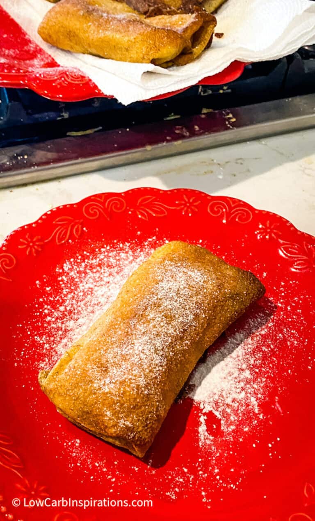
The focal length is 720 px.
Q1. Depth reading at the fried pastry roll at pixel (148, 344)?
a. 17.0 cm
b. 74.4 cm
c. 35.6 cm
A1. c

